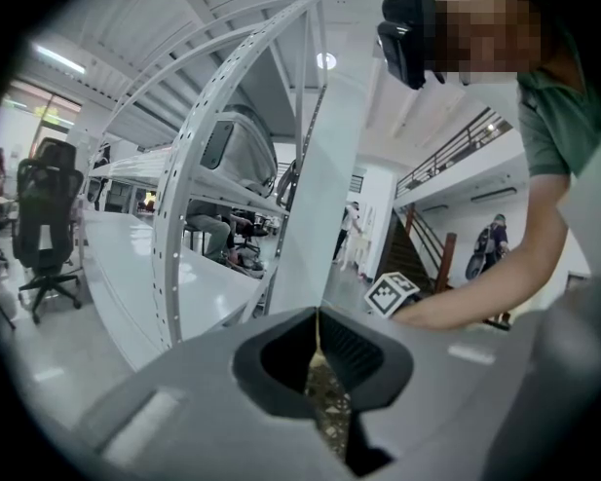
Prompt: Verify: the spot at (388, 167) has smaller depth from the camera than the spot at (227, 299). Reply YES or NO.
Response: NO

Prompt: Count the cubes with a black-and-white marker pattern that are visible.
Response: One cube

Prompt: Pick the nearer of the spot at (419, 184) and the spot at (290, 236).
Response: Between the spot at (419, 184) and the spot at (290, 236), the one that comes first in depth is the spot at (290, 236).

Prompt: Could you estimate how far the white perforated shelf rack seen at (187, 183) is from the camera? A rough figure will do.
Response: The distance between the lens and the white perforated shelf rack seen at (187, 183) is 0.2 meters.

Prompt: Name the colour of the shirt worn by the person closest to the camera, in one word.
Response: Green

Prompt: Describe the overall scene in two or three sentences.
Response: A wide-angle view shows a bright indoor workspace with a metal shelving rack and an office chair on the left. A person reaches in from the right near a patterned cube, with a staircase and other people in the background. Dark gripper jaws are at the bottom of the view.

